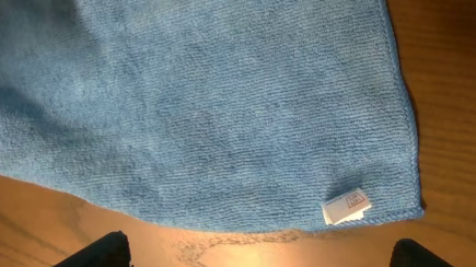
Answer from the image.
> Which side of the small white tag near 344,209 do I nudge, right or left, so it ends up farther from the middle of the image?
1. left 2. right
1
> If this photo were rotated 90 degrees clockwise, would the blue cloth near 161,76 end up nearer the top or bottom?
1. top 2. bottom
1
